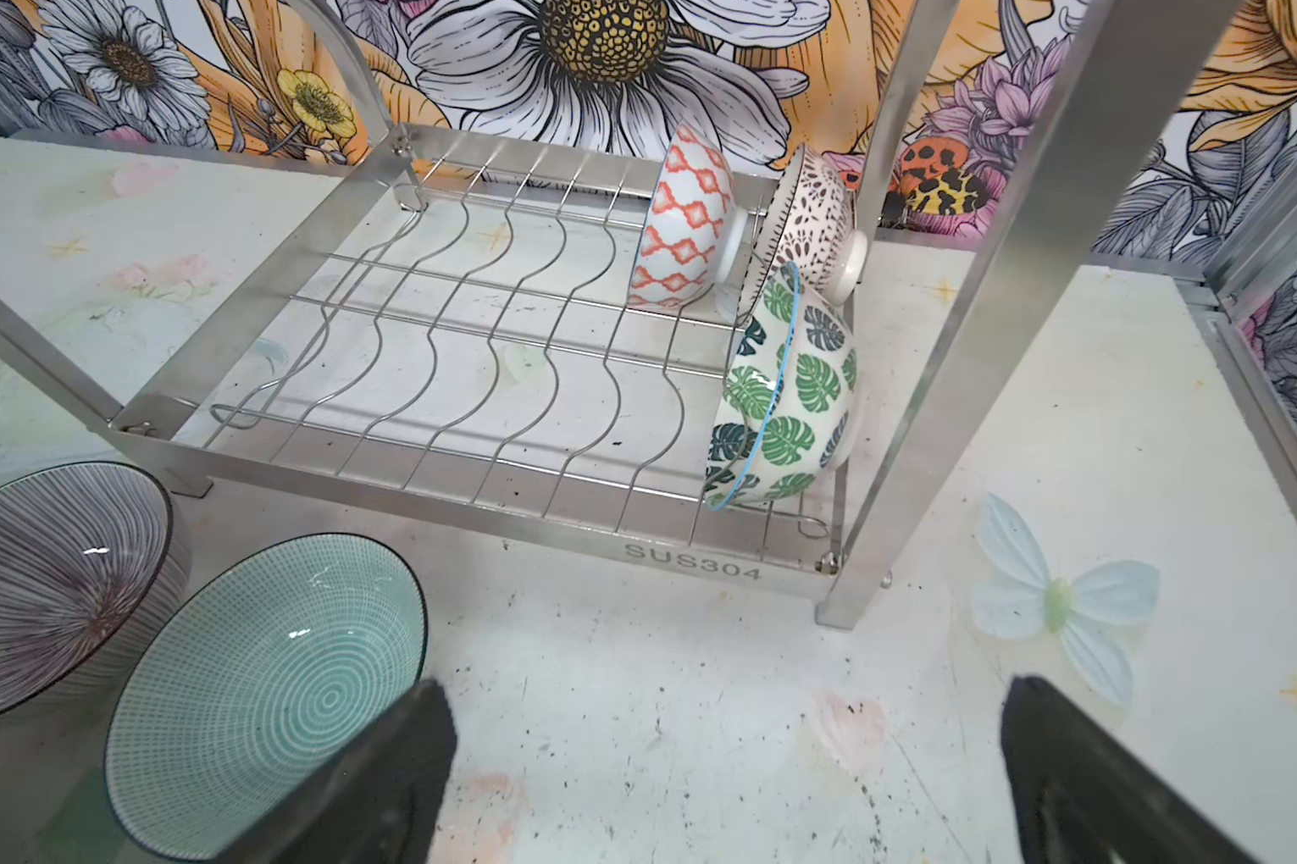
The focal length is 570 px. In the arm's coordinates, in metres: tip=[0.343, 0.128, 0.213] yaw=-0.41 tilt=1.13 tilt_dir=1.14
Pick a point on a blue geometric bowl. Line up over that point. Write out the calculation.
Blue geometric bowl: at (295, 646)
Spot straight below the gripper: (707, 809)
Error right in the picture ≈ -0.199 m
Error up in the picture ≈ 0.061 m
Picture right, in the arm's axes = (cos(yaw), sin(yaw)) = (cos(-0.41), sin(-0.41)) = (0.917, -0.399)
Picture up, in the arm's axes = (-sin(yaw), cos(yaw)) = (0.399, 0.917)
Move = error right × picture right + error up × picture up = -0.199 × (0.917, -0.399) + 0.061 × (0.399, 0.917) = (-0.158, 0.135) m
Target = tip + move = (0.343, 0.128) + (-0.158, 0.135) = (0.185, 0.263) m
Length of the move = √((-0.158)² + 0.135²) = 0.208 m
Lined up to begin with (within 0.02 m)? 0.208 ≥ 0.02, so no
